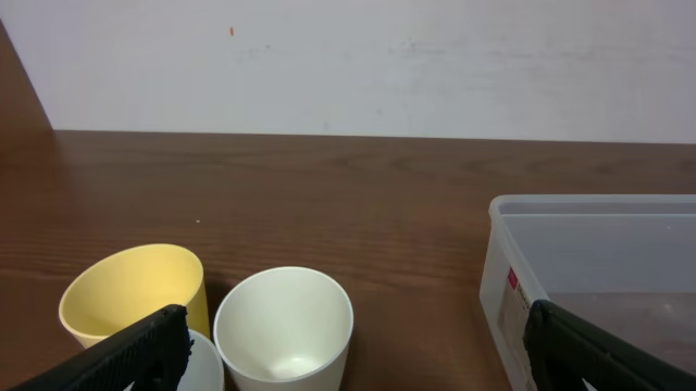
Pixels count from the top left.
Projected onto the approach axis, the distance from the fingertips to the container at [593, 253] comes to 6.9 inches.
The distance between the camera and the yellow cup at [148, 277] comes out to 9.7 inches.
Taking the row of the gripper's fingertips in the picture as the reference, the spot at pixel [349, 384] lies below it.
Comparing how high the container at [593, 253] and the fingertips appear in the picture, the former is higher.
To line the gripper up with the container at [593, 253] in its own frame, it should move 8.1 inches to the right and 4.0 inches down.
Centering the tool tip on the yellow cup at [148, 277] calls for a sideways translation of 5.6 inches to the left.
